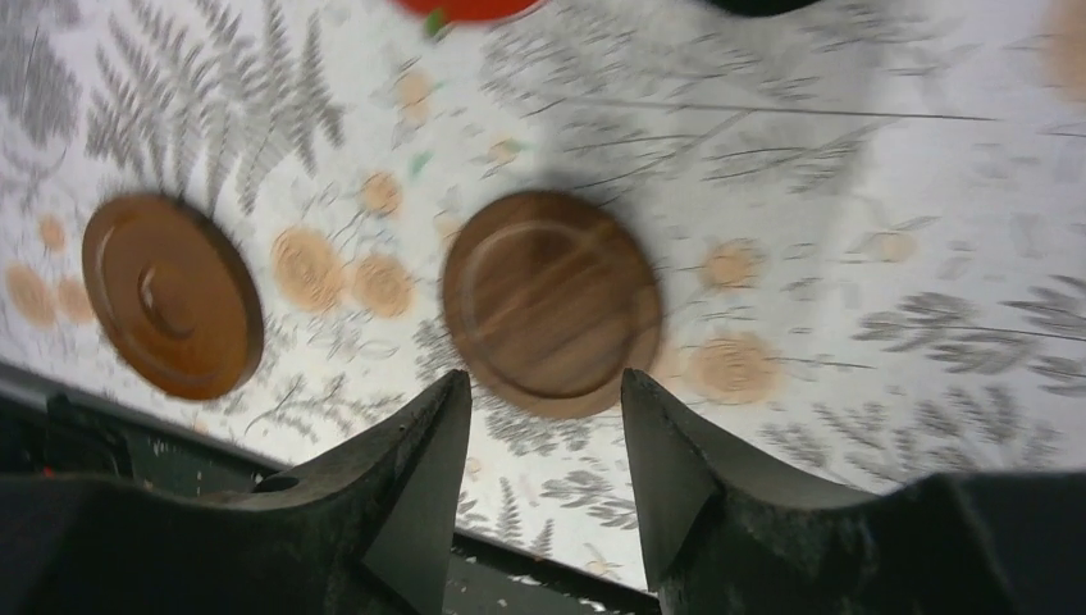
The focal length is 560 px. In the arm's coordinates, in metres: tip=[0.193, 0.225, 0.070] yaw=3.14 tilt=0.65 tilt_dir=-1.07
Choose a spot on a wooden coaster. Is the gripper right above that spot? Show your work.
Wooden coaster: pixel (548, 285)
Going straight down, the gripper lands at: (604, 315)
Offset right in the image ≈ -0.021 m
Offset up in the image ≈ 0.010 m
Image right, in the arm's axes = (cos(yaw), sin(yaw)) = (cos(3.14), sin(3.14)) = (-1.000, 0.002)
Image up, in the arm's axes = (-sin(yaw), cos(yaw)) = (-0.002, -1.000)
Move = offset right * image right + offset up * image up = -0.021 * (-1.000, 0.002) + 0.010 * (-0.002, -1.000) = (0.021, -0.010) m
Goal = tip + move = (0.193, 0.225) + (0.021, -0.010) = (0.214, 0.215) m
Distance to move = sqrt(0.021^2 + (-0.010)^2) = 0.023 m
Lined up (within 0.02 m)? 0.023 >= 0.02, so no
